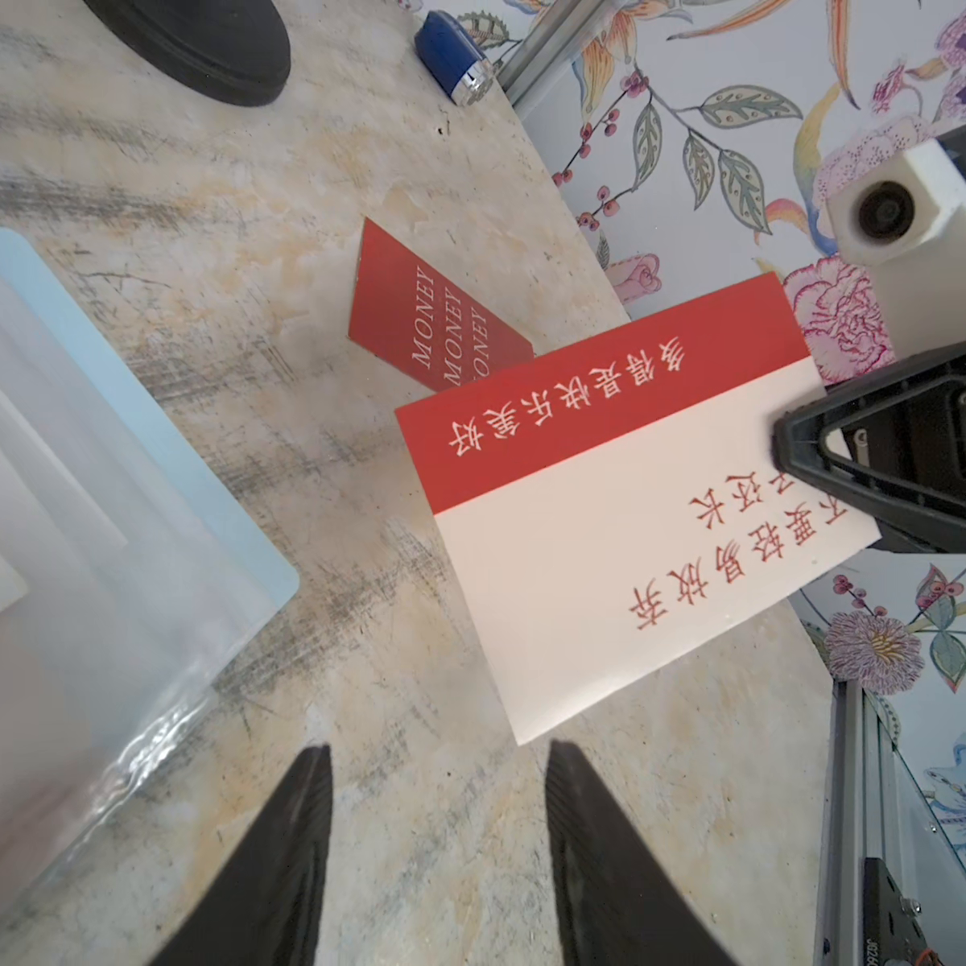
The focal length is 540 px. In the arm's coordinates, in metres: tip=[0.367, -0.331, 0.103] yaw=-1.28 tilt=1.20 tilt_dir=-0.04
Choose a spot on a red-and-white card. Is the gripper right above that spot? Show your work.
Red-and-white card: pixel (582, 545)
Spot straight below the gripper: (232, 814)
Error right in the image ~ 0.046 m
Error up in the image ~ 0.057 m
Image right, in the arm's axes = (cos(yaw), sin(yaw)) = (cos(-1.28), sin(-1.28)) = (0.287, -0.958)
Image up, in the arm's axes = (-sin(yaw), cos(yaw)) = (0.958, 0.287)
Move = error right * image right + error up * image up = 0.046 * (0.287, -0.958) + 0.057 * (0.958, 0.287) = (0.068, -0.028) m
New position = tip + move = (0.367, -0.331) + (0.068, -0.028) = (0.435, -0.359) m
Length of the move = sqrt(0.068**2 + (-0.028)**2) = 0.074 m
Lined up (within 0.02 m)? 0.074 >= 0.02, so no
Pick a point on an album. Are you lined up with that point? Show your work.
Album: pixel (154, 435)
Spot straight below the gripper: (232, 814)
Error right in the image ~ -0.051 m
Error up in the image ~ 0.099 m
Image right, in the arm's axes = (cos(yaw), sin(yaw)) = (cos(-1.28), sin(-1.28)) = (0.287, -0.958)
Image up, in the arm's axes = (-sin(yaw), cos(yaw)) = (0.958, 0.287)
Move = error right * image right + error up * image up = -0.051 * (0.287, -0.958) + 0.099 * (0.958, 0.287) = (0.080, 0.077) m
New position = tip + move = (0.367, -0.331) + (0.080, 0.077) = (0.447, -0.254) m
Length of the move = sqrt(0.080**2 + 0.077**2) = 0.111 m
Lined up (within 0.02 m)? 0.111 >= 0.02, so no
